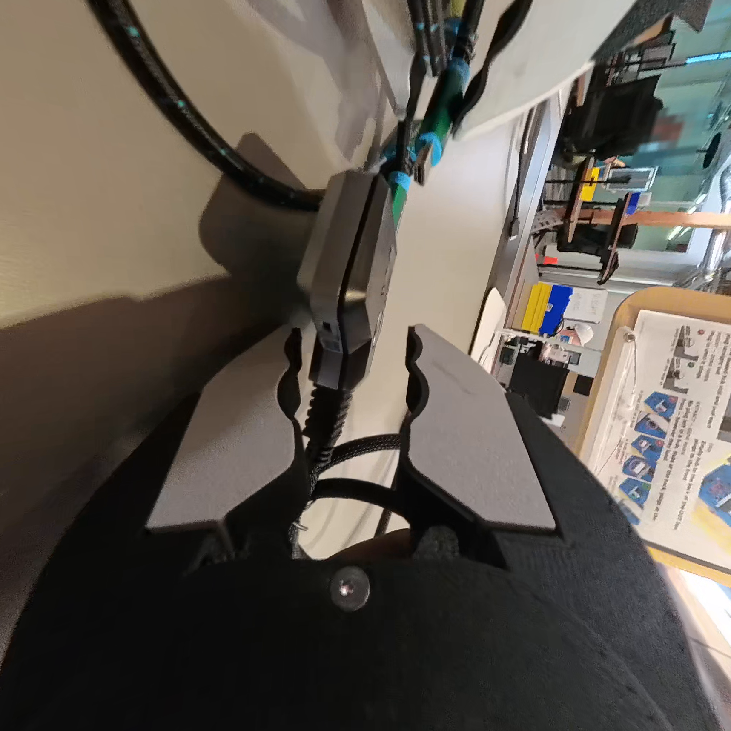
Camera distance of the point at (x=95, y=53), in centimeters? 6.9 cm
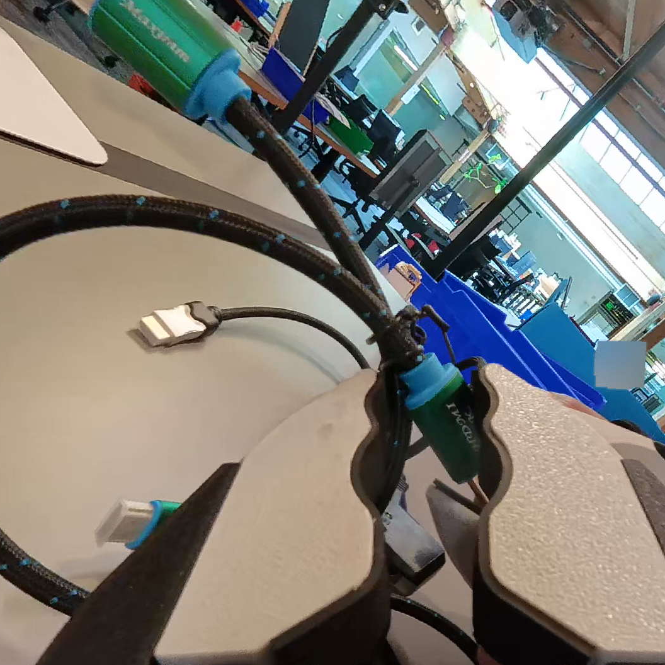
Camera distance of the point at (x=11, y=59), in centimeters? 45.2 cm
